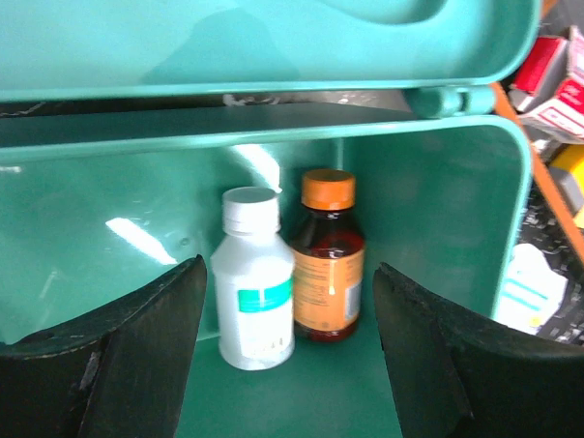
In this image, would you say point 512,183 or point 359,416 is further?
point 359,416

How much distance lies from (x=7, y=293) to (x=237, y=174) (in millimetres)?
137

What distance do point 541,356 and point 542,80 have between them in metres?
0.25

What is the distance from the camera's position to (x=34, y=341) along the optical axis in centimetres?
7.0

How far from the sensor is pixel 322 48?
10.5 centimetres

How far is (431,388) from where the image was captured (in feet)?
0.28

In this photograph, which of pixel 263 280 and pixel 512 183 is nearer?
pixel 512 183

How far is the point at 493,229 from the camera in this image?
0.14 meters

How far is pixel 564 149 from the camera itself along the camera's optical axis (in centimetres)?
30.5

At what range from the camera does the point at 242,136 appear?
0.09 m

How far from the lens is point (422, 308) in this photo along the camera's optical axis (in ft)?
0.31

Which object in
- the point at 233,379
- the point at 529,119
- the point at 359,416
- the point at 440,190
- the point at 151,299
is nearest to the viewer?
the point at 151,299

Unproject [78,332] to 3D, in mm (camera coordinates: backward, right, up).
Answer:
(-78, -45, -24)

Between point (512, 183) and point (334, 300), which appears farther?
point (334, 300)

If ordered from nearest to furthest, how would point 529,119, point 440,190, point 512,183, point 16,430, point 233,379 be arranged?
1. point 16,430
2. point 512,183
3. point 440,190
4. point 233,379
5. point 529,119

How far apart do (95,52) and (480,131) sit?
0.391 feet

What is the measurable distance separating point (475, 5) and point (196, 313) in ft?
0.46

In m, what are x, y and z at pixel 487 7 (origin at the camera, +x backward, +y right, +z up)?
(-0.123, 0.064, 0.069)

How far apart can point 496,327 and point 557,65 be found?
23.2cm

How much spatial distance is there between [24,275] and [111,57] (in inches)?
6.35

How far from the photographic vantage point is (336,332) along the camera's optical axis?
22.4 centimetres

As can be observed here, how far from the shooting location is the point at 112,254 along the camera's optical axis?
209 mm

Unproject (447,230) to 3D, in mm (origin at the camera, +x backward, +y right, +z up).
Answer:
(-163, 67, -5)
